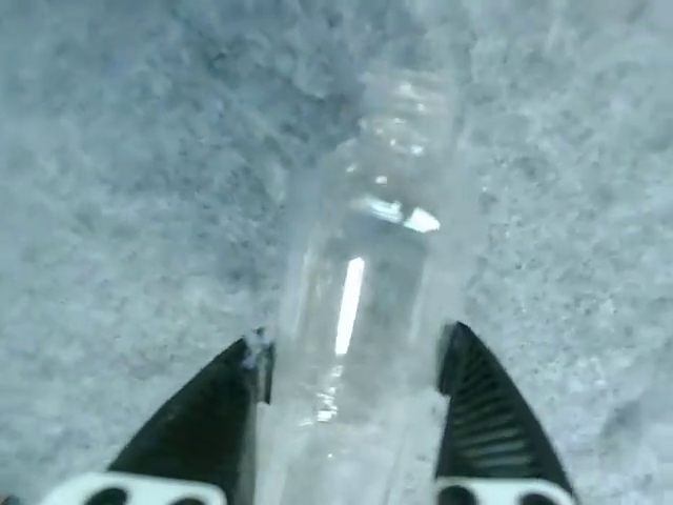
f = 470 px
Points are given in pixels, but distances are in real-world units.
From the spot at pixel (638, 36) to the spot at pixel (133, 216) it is 5.1 inches.
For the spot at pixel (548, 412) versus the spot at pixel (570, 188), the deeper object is the spot at pixel (548, 412).
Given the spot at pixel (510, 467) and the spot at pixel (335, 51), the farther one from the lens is the spot at pixel (335, 51).
